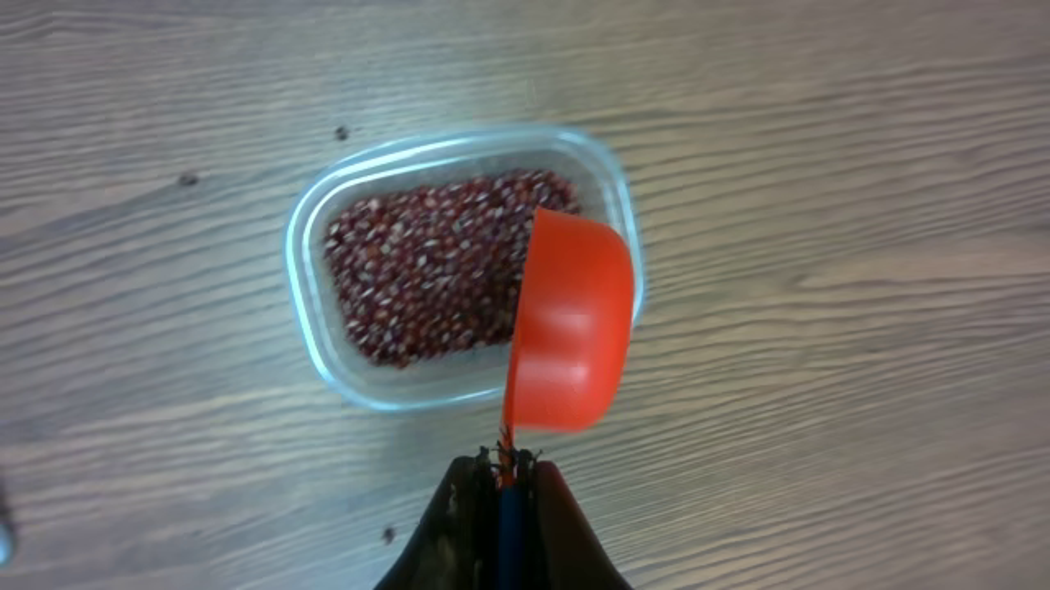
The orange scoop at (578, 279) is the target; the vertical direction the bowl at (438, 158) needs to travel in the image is down.
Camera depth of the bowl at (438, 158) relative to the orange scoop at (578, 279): farther.
